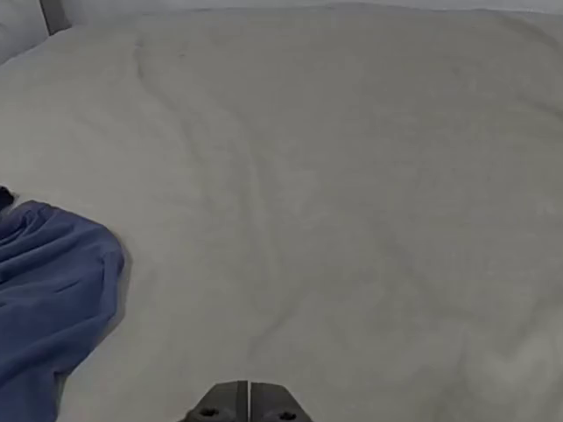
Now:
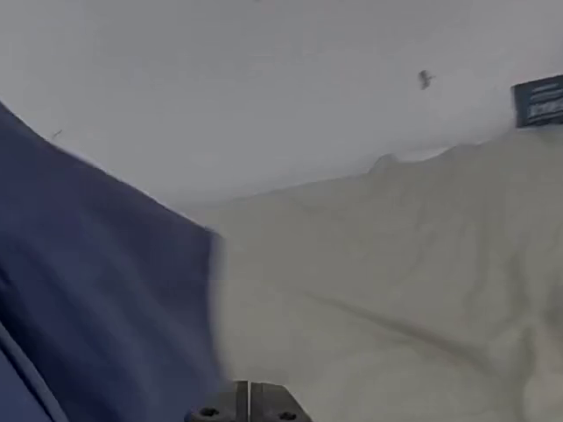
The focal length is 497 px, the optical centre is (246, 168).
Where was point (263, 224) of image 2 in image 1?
[479, 37]
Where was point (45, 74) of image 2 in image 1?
out of view
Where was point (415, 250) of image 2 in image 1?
out of view
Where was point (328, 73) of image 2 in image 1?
out of view
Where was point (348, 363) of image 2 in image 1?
out of view
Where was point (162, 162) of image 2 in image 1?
out of view
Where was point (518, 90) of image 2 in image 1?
out of view
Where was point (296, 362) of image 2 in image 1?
out of view
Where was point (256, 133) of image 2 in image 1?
out of view
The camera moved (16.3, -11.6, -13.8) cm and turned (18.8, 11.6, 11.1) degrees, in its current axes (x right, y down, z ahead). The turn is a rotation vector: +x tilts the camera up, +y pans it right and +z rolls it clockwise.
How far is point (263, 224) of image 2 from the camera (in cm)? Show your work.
Same point in image 1: (479, 37)
Lens distortion: too large to triangulate
Depth ≈ 97.0 cm
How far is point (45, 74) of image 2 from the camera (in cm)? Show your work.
Same point in image 1: out of view, so can't triangulate
Depth ≈ 130.4 cm
